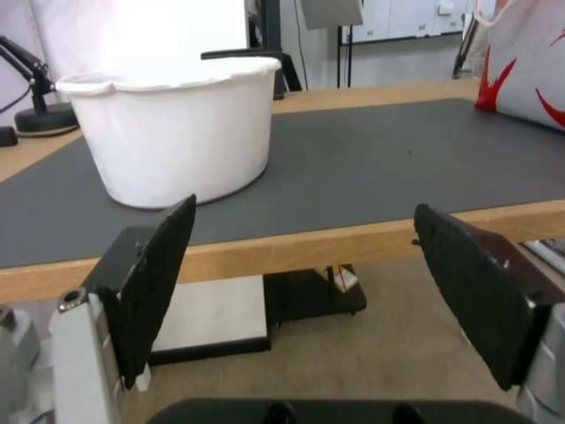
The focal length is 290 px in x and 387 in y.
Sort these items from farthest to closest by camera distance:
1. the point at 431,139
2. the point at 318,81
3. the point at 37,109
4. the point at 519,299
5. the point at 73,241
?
the point at 318,81, the point at 37,109, the point at 431,139, the point at 73,241, the point at 519,299

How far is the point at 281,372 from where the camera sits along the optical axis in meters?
1.09

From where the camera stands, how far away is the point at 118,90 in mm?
236

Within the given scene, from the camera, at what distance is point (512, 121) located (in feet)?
1.54

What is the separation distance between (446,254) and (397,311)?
50.82 inches

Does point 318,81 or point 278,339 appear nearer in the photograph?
point 278,339

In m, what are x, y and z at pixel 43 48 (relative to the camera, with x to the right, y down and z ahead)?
(-0.646, -0.334, 0.764)

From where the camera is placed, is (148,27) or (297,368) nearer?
(148,27)

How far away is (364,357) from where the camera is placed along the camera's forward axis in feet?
3.64

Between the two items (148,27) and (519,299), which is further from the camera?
(148,27)

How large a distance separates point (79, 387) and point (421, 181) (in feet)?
1.08

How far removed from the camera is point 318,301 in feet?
4.08

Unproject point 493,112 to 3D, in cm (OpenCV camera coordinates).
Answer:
(38.3, -13.6, 51.2)

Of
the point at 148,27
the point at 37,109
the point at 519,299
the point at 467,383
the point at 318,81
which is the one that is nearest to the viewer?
the point at 519,299

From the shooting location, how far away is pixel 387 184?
31.8 cm

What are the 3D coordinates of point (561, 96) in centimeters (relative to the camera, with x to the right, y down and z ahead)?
(36.1, -11.3, 36.5)

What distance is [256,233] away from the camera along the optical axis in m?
0.26

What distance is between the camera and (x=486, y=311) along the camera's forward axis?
8.7 centimetres

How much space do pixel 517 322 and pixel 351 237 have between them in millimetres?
182

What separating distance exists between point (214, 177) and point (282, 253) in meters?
0.10

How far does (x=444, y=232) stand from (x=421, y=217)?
0.02 meters

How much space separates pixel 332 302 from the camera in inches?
48.67

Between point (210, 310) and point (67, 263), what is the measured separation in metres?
0.91
